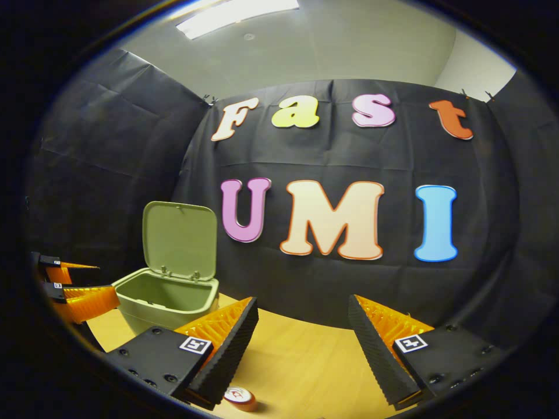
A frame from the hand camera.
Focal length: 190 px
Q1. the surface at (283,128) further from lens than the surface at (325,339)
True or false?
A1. True.

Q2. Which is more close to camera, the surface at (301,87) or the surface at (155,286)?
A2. The surface at (155,286).

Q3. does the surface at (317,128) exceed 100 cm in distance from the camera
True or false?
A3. False.

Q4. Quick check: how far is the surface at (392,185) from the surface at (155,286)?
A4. Approx. 90.5 cm.

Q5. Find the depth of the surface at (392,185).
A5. Approx. 62.1 cm.

